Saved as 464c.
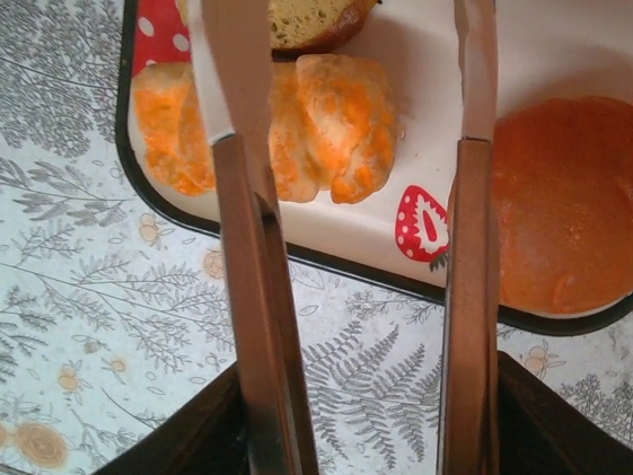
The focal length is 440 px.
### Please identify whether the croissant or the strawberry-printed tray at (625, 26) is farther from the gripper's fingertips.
The strawberry-printed tray

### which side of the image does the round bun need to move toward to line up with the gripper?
Left

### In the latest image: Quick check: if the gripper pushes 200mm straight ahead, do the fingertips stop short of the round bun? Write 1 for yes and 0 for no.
0

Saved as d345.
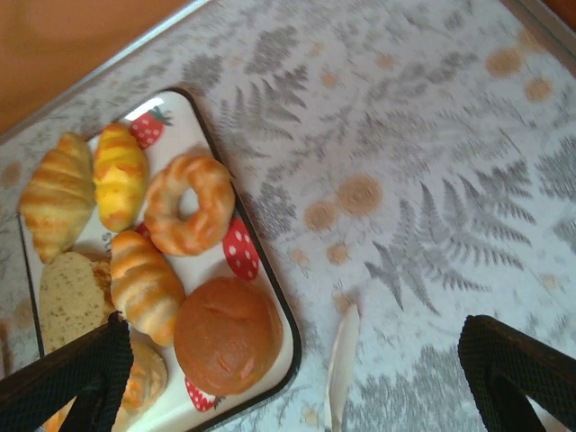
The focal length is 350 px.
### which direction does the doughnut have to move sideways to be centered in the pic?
Right

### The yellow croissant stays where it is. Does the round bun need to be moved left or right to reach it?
Left

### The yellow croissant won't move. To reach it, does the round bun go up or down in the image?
Up

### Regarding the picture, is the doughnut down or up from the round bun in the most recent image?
Up

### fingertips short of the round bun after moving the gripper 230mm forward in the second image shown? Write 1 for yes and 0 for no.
0

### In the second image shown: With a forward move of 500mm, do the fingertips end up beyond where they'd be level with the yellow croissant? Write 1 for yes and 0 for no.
1

